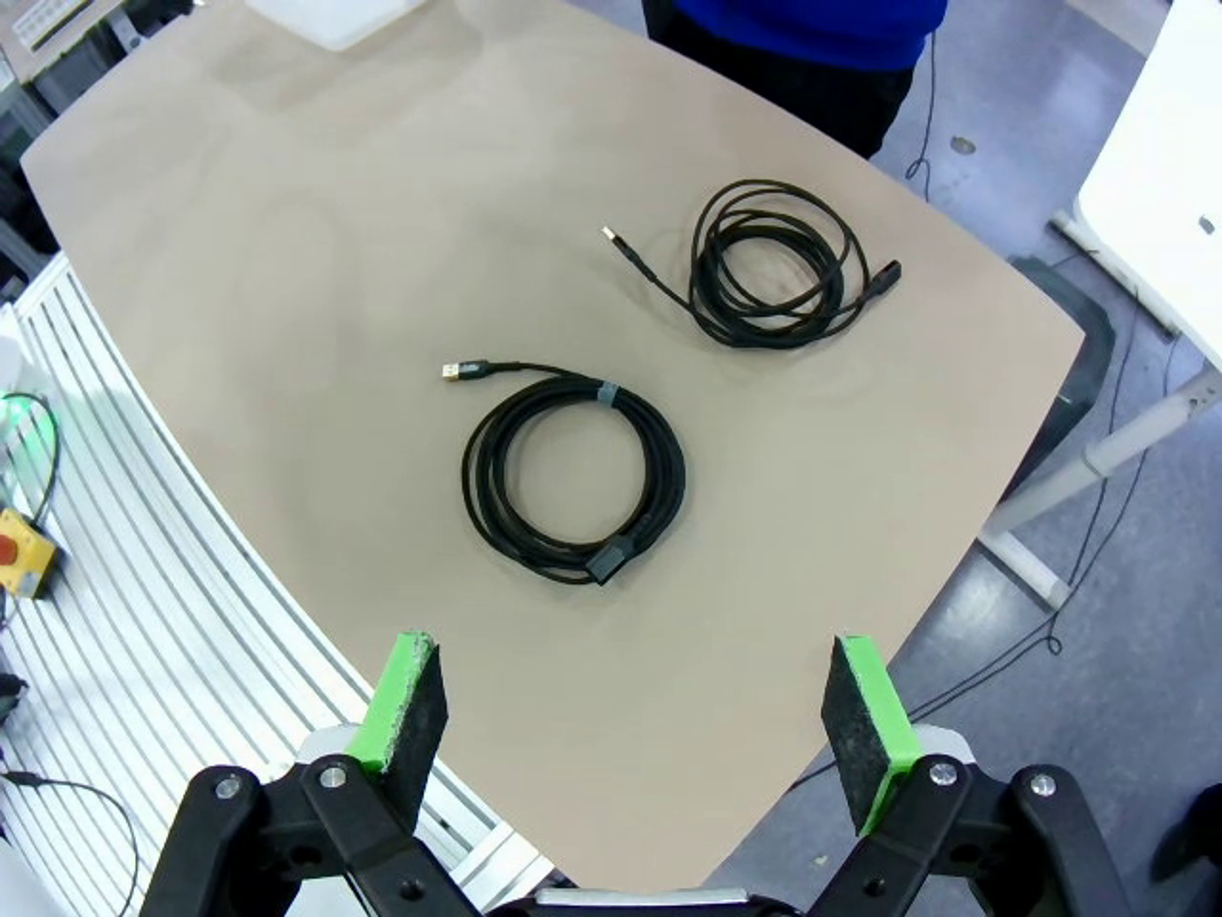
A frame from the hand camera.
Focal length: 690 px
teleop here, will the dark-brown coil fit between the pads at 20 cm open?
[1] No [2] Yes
2
